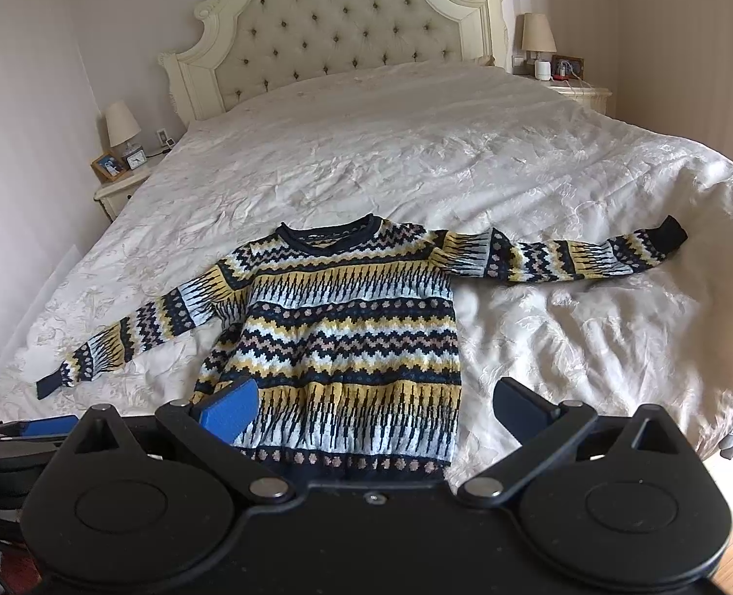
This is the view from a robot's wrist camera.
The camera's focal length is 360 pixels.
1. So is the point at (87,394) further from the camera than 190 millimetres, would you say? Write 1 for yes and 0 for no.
1
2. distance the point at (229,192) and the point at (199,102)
about 1133 millimetres
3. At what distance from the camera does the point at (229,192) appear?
about 888 millimetres
